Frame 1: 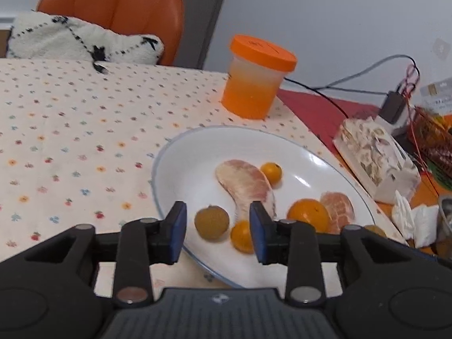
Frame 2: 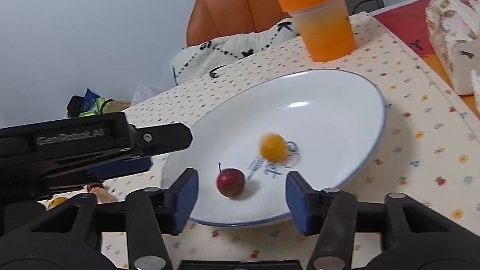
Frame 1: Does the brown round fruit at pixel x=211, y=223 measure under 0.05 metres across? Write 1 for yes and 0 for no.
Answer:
1
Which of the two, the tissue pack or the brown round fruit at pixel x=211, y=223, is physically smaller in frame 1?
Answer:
the brown round fruit
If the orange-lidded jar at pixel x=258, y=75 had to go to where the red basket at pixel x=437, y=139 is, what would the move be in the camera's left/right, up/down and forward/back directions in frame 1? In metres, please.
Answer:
0.456 metres to the right, then 0.089 metres down, then 0.155 metres forward
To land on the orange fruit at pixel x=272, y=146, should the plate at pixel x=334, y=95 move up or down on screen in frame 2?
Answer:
down
